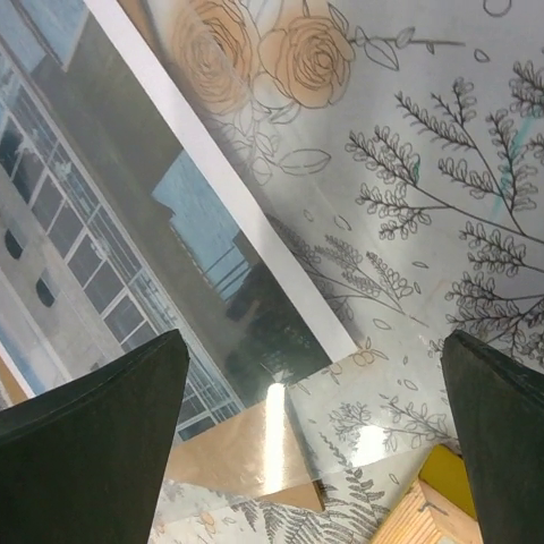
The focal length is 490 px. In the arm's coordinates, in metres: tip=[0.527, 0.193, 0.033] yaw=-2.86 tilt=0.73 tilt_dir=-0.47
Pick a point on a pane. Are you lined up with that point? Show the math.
Pane: pixel (102, 289)
Spot straight below the gripper: (356, 304)
Error right in the image: about -0.144 m
Error up in the image: about -0.027 m, after correcting for the viewing angle (in raw pixels, the point is above the landing spot)
Image right, in the arm's axes = (cos(yaw), sin(yaw)) = (cos(-2.86), sin(-2.86)) = (-0.961, -0.278)
Image up, in the arm's axes = (-sin(yaw), cos(yaw)) = (0.278, -0.961)
Move = error right * image right + error up * image up = -0.144 * (-0.961, -0.278) + (-0.027) * (0.278, -0.961) = (0.131, 0.066) m
New position = tip + move = (0.527, 0.193) + (0.131, 0.066) = (0.658, 0.259) m
Distance to move = sqrt(0.131^2 + 0.066^2) = 0.147 m
Lined up (within 0.02 m)? 0.147 >= 0.02, so no
